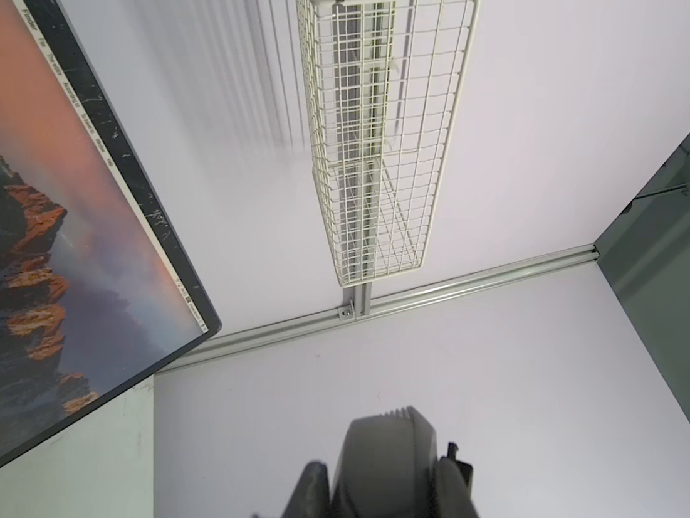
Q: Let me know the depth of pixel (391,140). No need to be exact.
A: 50 cm
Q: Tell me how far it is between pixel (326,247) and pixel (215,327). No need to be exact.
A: 30 cm
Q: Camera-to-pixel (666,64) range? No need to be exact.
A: 51 cm
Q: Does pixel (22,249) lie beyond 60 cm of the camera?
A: Nope
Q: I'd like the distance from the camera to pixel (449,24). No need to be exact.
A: 40 cm
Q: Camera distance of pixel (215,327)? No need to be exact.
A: 41 cm
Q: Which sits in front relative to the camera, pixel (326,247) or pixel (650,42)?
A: Pixel (650,42)
